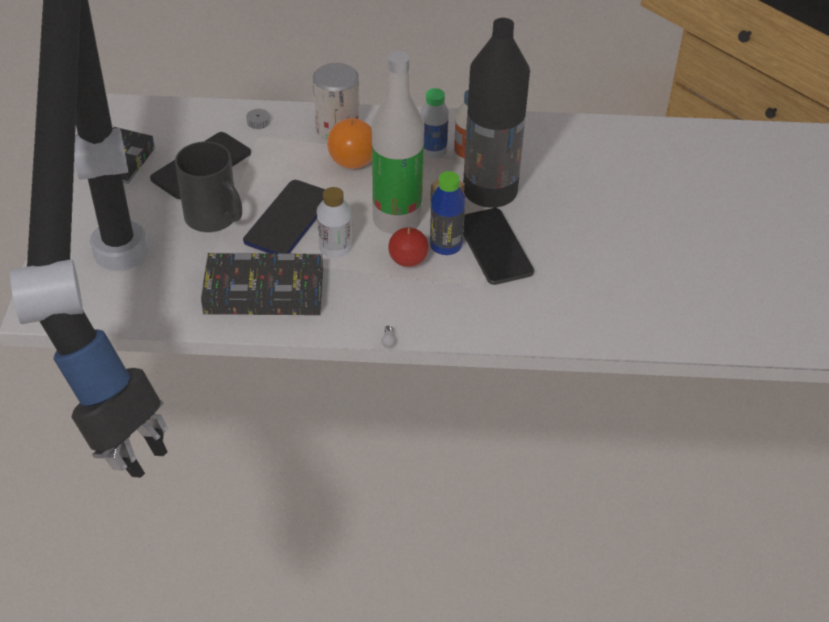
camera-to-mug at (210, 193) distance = 1.87m
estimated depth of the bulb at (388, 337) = 1.76m
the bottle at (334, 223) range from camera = 1.84m
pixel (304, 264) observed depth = 1.83m
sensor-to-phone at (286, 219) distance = 1.94m
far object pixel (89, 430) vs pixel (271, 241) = pixel (271, 241)
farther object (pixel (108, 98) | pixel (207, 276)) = pixel (108, 98)
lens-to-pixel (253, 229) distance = 1.92m
